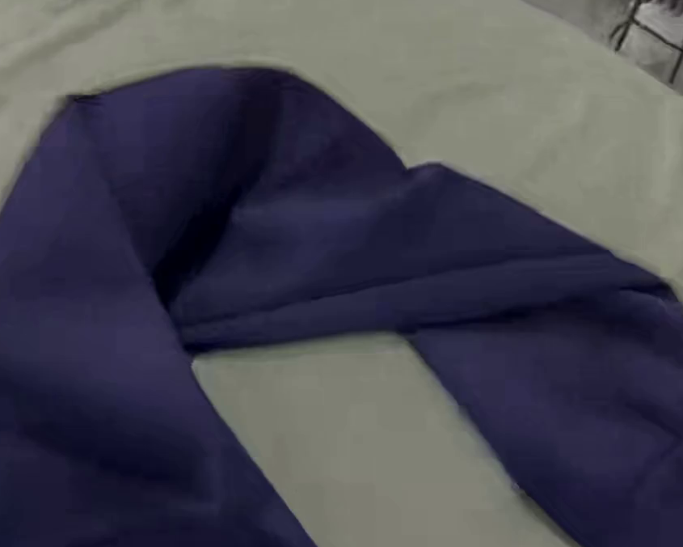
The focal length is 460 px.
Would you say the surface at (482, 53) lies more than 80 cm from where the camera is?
no
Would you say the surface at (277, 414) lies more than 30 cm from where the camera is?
no
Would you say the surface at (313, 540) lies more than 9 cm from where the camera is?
yes
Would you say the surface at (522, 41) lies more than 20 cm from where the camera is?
yes
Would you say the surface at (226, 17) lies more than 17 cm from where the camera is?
yes
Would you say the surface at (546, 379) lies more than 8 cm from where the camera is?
yes
